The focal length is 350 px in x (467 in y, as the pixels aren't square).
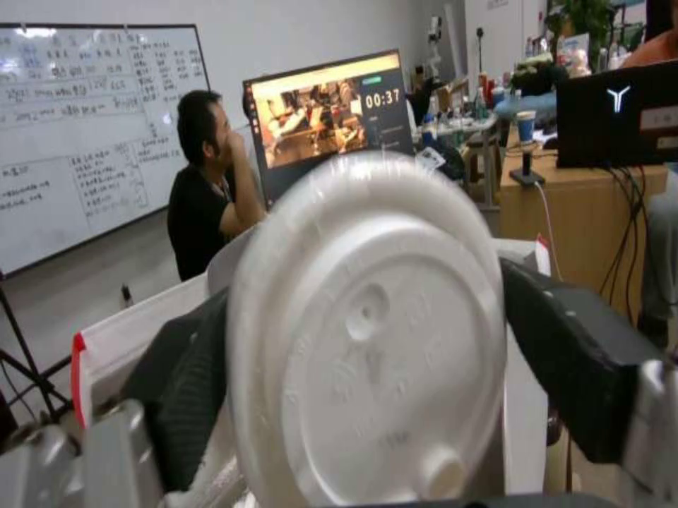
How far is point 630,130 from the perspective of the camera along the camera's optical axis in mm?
1123

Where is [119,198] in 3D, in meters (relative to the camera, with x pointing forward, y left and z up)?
(2.150, 1.396, 0.287)

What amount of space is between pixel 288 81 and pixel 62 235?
5.270 feet

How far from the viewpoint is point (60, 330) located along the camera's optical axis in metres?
2.105

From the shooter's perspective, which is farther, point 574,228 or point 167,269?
point 167,269

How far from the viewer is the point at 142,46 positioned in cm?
222.3

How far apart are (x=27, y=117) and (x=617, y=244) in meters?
2.733

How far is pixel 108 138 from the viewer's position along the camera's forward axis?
208.2cm

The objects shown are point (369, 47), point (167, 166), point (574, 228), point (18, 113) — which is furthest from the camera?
point (369, 47)

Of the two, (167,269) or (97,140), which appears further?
(167,269)

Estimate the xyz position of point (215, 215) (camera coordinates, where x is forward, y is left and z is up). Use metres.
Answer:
(1.524, 0.553, 0.145)

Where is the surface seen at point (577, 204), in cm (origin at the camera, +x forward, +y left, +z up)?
(120.4, -84.4, 14.6)

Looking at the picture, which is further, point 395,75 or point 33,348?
point 33,348

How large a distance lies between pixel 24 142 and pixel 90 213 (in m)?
0.398

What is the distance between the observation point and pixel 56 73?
1871 mm

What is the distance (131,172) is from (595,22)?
5.275m

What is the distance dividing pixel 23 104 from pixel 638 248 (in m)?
2.806

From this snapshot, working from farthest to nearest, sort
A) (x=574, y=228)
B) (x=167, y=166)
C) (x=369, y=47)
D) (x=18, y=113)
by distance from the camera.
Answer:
(x=369, y=47)
(x=167, y=166)
(x=18, y=113)
(x=574, y=228)

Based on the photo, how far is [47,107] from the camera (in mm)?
1843

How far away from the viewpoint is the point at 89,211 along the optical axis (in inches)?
79.59

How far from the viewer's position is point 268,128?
1.225 meters

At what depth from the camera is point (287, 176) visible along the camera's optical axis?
4.156ft

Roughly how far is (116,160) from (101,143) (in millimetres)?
105
